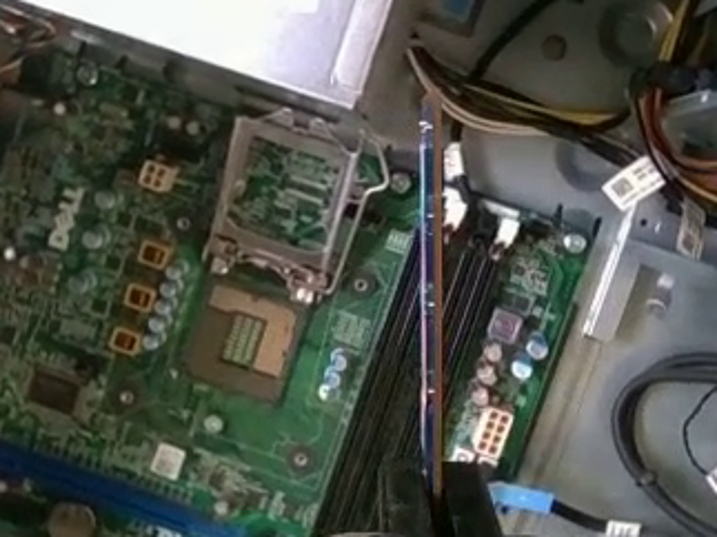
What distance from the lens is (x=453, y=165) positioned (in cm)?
33.9

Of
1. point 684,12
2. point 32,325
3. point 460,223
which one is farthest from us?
point 32,325

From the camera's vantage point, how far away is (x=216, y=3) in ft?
0.658

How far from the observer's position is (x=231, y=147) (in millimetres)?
326

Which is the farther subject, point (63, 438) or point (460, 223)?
point (63, 438)

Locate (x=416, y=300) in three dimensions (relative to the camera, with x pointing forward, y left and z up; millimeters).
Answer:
(342, -22, -12)

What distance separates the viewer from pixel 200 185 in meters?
0.348

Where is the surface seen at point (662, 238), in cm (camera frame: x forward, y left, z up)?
(34.2, -11.9, 1.2)

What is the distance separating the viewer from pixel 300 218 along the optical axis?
347 mm

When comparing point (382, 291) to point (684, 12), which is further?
point (382, 291)

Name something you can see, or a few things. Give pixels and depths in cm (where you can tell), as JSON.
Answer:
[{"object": "open processor socket", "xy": [256, 336], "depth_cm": 35.3}, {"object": "ram", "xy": [429, 322]}, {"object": "green motherboard", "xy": [83, 340], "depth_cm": 35.9}]

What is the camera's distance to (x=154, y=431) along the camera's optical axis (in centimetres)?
36.2

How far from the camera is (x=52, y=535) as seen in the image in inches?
14.27

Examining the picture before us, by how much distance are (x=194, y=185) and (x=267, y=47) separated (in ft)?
0.507

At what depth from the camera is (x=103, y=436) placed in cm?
36.4

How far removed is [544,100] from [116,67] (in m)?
0.173

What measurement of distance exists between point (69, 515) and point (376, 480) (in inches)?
4.93

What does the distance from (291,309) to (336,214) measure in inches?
1.82
